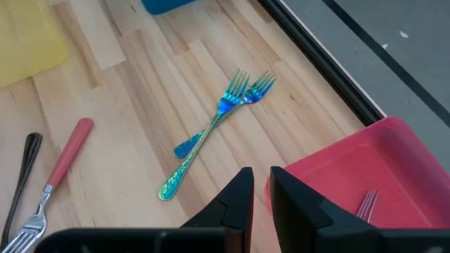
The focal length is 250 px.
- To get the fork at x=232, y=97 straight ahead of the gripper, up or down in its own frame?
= down
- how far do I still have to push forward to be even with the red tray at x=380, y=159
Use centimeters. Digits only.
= 20.9
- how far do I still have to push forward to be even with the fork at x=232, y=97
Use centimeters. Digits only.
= 26.7
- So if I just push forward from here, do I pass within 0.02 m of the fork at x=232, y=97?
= No.
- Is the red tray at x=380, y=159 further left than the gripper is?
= No.
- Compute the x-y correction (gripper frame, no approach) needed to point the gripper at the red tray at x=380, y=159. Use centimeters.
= right: 17.9, down: 9.7
